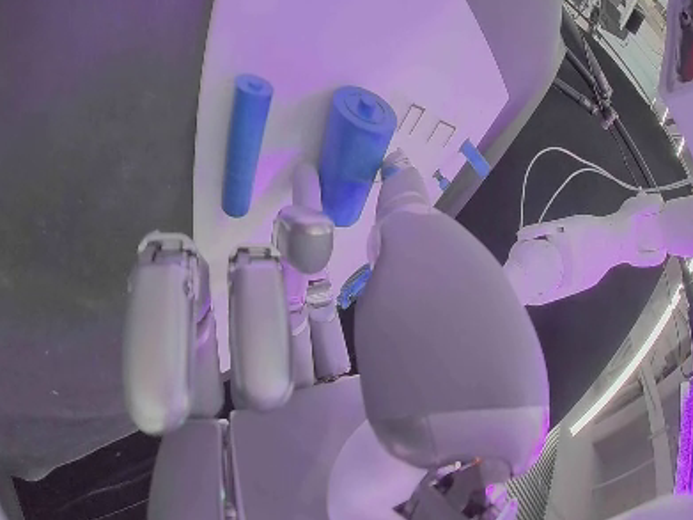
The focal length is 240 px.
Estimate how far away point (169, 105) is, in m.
0.066
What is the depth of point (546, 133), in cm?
55.1
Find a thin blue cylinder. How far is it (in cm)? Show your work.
Location: (247, 141)
Edge pixels: (236, 217), (255, 77)
Apparent size = √((255 − 236)² + (217 − 77)²) = 141 px
Actual size ≈ 4.9 cm
Depth = focal length × actual size / apparent size = 240 × 4.9 / 141 = 8.3 cm
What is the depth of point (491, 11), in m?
0.137
